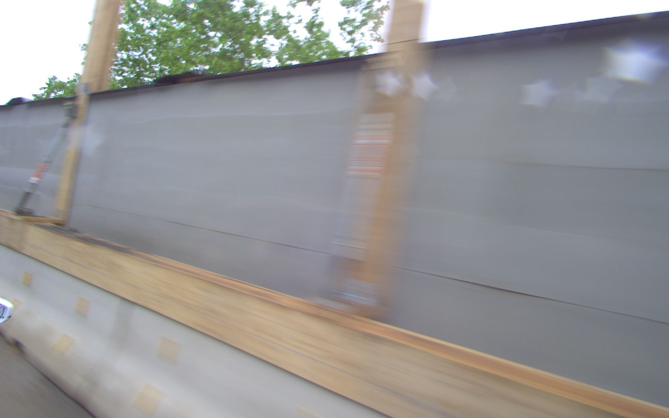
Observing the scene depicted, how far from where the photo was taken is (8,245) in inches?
154

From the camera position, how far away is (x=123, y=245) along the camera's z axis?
3404mm

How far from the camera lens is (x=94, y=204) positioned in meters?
3.80

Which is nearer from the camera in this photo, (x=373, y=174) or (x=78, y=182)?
(x=373, y=174)

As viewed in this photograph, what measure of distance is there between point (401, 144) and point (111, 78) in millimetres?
4231

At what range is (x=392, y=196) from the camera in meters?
2.07

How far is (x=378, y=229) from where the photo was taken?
2.09m

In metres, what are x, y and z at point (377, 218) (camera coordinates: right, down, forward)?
(0.25, 0.00, 2.10)

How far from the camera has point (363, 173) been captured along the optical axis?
83.6 inches

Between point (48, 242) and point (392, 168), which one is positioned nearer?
point (392, 168)

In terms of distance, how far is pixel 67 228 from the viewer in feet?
11.2

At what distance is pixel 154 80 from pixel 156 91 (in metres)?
0.09

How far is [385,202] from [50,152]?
4095 millimetres

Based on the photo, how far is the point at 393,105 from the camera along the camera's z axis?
2080 mm

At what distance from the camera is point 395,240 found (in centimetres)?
201

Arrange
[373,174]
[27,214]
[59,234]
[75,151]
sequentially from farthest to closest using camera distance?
[75,151] > [27,214] > [59,234] > [373,174]

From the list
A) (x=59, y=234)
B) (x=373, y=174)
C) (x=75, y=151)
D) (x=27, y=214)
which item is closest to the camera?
(x=373, y=174)

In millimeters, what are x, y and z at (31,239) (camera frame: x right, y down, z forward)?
(-3160, 210, 3569)

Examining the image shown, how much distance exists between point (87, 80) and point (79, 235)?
210 centimetres

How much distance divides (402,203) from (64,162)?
4.43 metres

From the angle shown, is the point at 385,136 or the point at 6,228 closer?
the point at 385,136

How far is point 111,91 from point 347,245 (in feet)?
11.4

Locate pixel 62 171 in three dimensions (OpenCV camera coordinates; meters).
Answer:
(-3.36, -0.55, 4.23)
